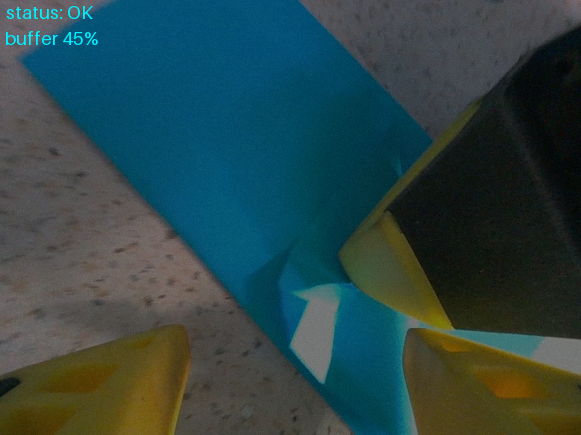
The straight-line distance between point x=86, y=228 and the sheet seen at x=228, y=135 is 0.057m.
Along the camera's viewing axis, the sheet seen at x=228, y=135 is 0.129m out.
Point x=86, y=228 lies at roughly 0.115m from the camera.
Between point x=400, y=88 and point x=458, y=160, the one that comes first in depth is point x=458, y=160.
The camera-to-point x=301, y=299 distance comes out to 0.122m.
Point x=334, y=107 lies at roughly 0.138m from the camera.
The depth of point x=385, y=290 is 0.104m.
